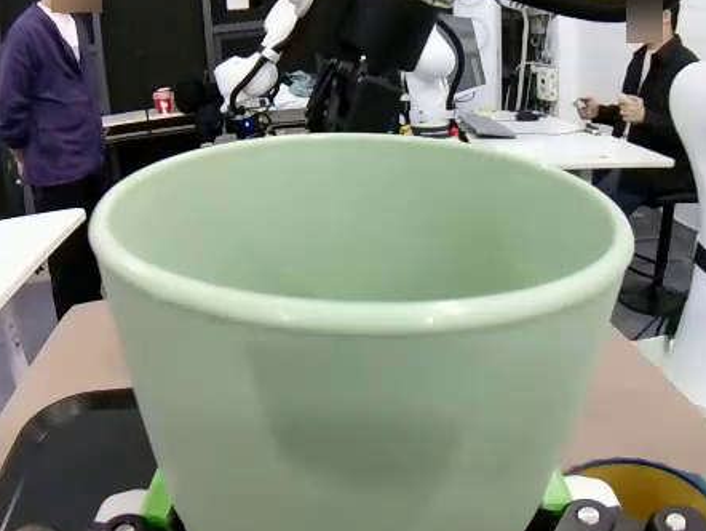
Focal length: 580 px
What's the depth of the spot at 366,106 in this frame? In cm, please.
Approx. 34.3 cm.
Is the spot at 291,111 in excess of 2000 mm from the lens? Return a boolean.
True
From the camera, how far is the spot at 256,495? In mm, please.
Approx. 72 mm.
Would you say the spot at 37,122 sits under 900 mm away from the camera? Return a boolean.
False
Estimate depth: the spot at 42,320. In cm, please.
Approx. 258.8 cm.
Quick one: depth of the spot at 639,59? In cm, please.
Approx. 224.6 cm.
